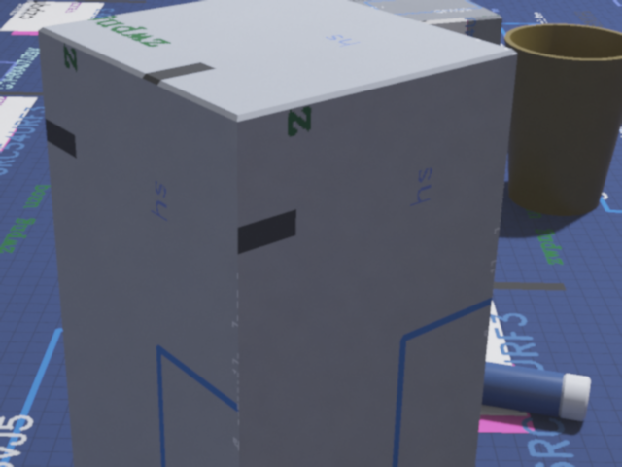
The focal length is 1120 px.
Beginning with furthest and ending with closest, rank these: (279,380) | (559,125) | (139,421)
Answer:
(559,125) → (139,421) → (279,380)

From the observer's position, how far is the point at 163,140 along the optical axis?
202 mm

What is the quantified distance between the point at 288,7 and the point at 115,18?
0.04 metres

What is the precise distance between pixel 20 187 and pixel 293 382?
1.601ft

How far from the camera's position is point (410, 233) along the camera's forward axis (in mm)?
221

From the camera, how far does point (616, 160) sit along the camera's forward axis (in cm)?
73.0

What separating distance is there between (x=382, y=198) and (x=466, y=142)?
23 mm

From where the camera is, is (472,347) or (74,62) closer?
(74,62)

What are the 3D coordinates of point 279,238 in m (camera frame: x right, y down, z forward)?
(-0.006, 0.001, 0.198)

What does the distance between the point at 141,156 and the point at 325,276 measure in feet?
0.14

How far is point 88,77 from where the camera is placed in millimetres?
218

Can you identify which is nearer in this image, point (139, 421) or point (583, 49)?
point (139, 421)

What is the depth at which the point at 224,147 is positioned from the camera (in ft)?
0.61

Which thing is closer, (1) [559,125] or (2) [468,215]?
(2) [468,215]

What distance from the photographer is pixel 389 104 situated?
0.670ft

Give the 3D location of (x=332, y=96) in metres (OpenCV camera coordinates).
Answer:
(0.004, -0.024, 0.195)

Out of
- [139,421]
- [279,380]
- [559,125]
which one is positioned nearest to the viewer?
[279,380]

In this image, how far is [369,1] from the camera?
335mm

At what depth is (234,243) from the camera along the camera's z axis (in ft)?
0.63

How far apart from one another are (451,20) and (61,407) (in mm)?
240

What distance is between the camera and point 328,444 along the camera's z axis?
8.93 inches

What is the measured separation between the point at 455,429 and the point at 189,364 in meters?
0.07

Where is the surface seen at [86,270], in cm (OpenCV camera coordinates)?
(-4.8, 0.8, 24.2)
